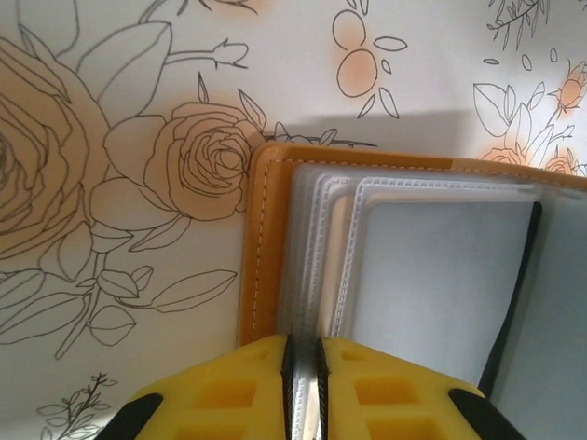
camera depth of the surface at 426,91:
10.3 cm
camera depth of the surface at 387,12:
9.0 cm
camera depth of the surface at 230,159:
8.2 cm
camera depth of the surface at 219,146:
8.0 cm
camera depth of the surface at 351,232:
8.0 cm
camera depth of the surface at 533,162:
14.0 cm
